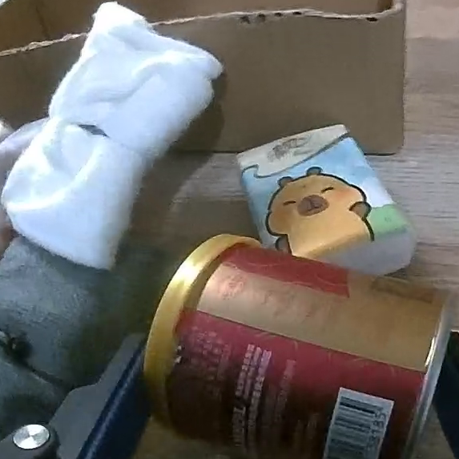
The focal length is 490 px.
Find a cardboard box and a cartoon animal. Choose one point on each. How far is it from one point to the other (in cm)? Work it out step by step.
Cardboard box: pixel (301, 15), depth ~ 16.2 cm
Cartoon animal: pixel (320, 210), depth ~ 15.7 cm
Offset across the image ~ 6.8 cm
Depth offset = 16.2 - 15.7 = 0.5 cm
Distance = sqrt(offset across the image**2 + depth offset**2) = sqrt(6.8**2 + 0.5**2) = 6.8 cm
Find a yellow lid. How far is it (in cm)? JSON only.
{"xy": [190, 279], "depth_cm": 10.7}
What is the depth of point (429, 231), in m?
0.175
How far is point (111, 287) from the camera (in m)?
0.139
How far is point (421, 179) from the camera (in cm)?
19.4
